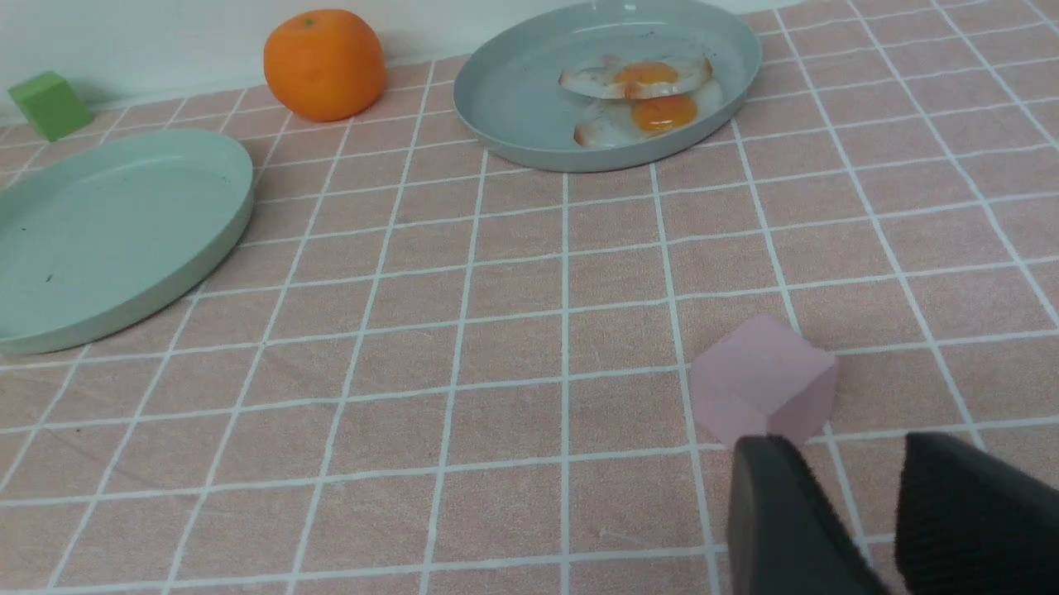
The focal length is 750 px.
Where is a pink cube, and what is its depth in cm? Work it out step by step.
Position in the image: (763, 374)
Edge pixels: (705, 352), (822, 426)
Span in pixels = √((822 − 705)² + (426 − 352)²) = 138 px
Real span ≈ 5.1 cm
Depth = focal length × real span ÷ span in pixels = 750 × 5.1 ÷ 138 = 27.7 cm
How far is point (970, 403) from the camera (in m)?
0.272
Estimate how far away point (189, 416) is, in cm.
33.3
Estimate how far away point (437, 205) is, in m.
0.418
